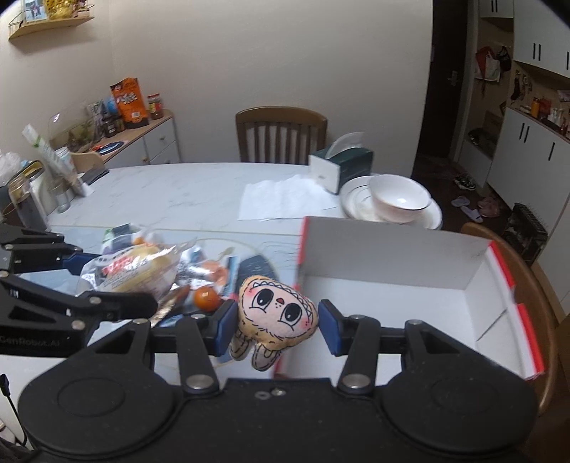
Camera-to-box @ (392, 256) range? Answer in metres. Roughly is fine. Just the number.
=> 0.35
Could you figure out which of the chair @ (281, 134) and the plush doll @ (278, 313) is farther away?
=> chair
Estimate, in the real 3D scene, the distance from the plush doll @ (278, 313) to the box @ (392, 256). Answer in metres. Roughly is fine. Just the number.
=> 0.26
Which is nearer to us in this shot, point (150, 346) or point (492, 127)?
=> point (150, 346)
Please tell me whether point (403, 210) or point (211, 330) is farther from the camera.
=> point (403, 210)
Which object, point (161, 125) or point (201, 140), has more distance to the camera?
=> point (201, 140)
